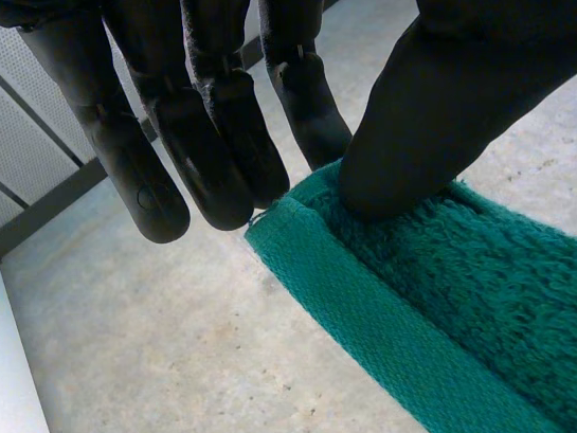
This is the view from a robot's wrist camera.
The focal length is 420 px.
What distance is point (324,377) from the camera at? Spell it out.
twenty-nine inches

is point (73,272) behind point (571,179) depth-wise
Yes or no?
yes

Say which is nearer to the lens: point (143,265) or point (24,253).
point (143,265)

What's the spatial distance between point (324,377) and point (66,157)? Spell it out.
thirty-nine inches

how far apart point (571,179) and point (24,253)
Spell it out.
fifty-six inches

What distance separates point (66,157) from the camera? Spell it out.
forty-eight inches

